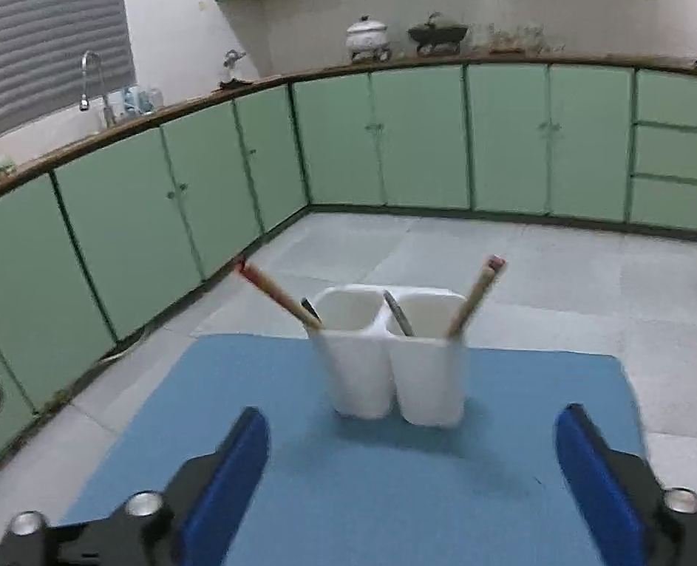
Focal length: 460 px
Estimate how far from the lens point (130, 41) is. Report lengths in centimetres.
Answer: The camera sees point (130, 41) at a depth of 188 cm.
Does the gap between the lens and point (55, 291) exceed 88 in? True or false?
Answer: false
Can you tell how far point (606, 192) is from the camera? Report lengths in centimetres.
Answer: The distance from the camera to point (606, 192) is 171 cm.
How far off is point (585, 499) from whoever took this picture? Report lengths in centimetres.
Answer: In camera coordinates, point (585, 499) has a depth of 8 cm.
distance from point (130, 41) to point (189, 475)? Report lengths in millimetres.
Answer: Point (130, 41) and point (189, 475) sit about 2460 mm from each other.
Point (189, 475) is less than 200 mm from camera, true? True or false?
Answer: true
